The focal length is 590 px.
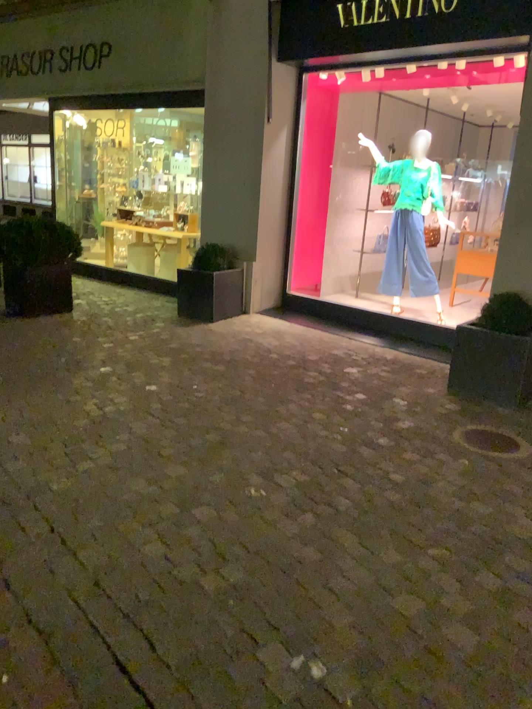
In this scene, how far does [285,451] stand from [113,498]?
971mm

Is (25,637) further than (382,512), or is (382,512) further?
(382,512)

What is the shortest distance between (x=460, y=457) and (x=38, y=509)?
2163 millimetres

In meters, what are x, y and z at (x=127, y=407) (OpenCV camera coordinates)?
(-0.86, 0.38, 3.67)

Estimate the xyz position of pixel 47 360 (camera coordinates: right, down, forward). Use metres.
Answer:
(-1.65, 0.10, 4.43)

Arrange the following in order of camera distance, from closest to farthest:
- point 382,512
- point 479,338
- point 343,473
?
1. point 382,512
2. point 343,473
3. point 479,338

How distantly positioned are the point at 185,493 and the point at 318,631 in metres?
1.00

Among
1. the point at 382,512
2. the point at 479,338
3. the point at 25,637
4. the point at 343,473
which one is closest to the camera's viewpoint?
the point at 25,637

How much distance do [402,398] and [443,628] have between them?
218 cm

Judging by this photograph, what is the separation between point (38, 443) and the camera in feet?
10.3

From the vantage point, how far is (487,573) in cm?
225

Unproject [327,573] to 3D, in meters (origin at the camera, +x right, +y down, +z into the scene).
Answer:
(0.23, 0.85, 2.20)

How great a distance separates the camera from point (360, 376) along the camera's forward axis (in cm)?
443

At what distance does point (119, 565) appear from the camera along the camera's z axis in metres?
2.19

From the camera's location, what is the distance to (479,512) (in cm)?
267

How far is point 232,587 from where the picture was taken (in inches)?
83.0

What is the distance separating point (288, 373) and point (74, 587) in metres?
2.57

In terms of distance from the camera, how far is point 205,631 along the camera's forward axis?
1894 mm

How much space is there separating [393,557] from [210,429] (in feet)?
4.69

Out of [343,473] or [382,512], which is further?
[343,473]

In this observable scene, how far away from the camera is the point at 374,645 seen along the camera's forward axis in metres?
1.86

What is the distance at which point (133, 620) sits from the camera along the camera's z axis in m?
1.92
